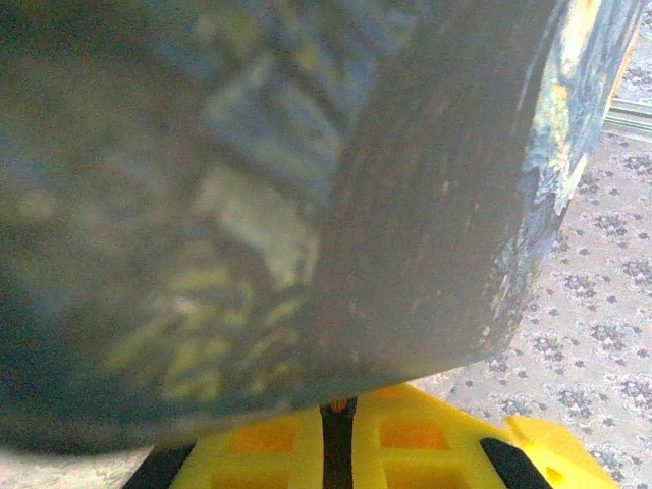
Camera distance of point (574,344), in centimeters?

The camera is 63.7 cm from point (574,344).

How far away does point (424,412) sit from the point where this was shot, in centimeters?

Maybe 7.1 cm.

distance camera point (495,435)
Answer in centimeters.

Maybe 6.3 cm.

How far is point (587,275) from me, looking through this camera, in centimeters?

Estimated at 65.8 cm.

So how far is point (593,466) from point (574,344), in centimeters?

It comes to 60.1 cm.

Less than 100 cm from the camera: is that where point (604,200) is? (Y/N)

Y.

